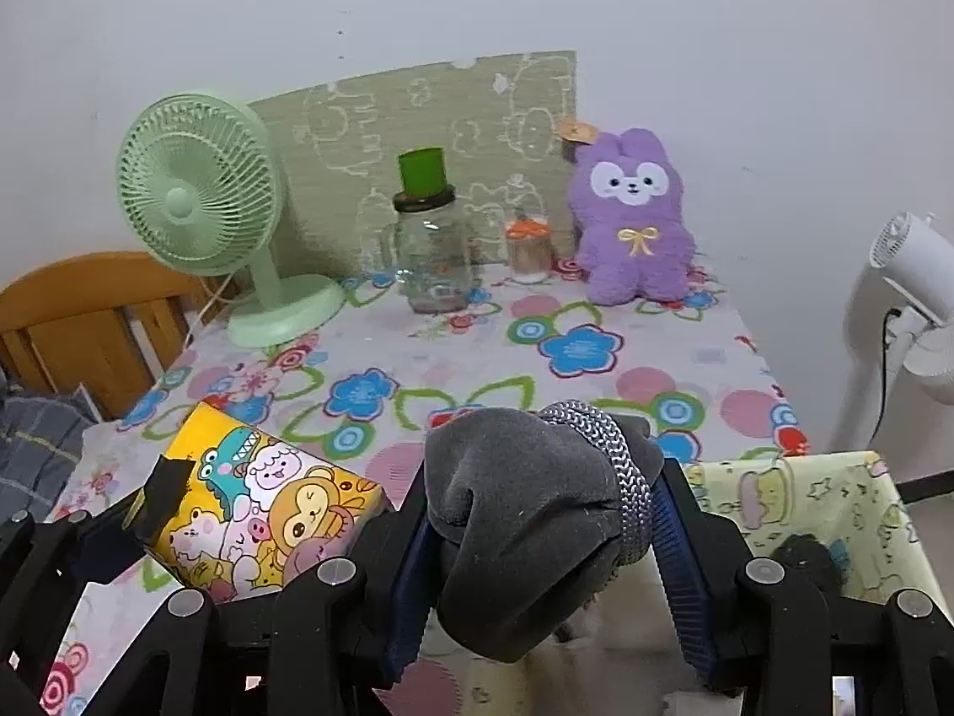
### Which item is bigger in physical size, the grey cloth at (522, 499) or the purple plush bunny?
The purple plush bunny.

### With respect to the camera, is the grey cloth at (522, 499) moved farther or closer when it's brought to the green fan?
Farther.

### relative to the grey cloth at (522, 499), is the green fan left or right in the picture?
Left.

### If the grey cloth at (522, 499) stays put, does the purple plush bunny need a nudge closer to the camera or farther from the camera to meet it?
Closer.

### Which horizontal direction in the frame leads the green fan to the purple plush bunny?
Right.

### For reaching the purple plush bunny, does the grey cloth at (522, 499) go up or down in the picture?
Up.

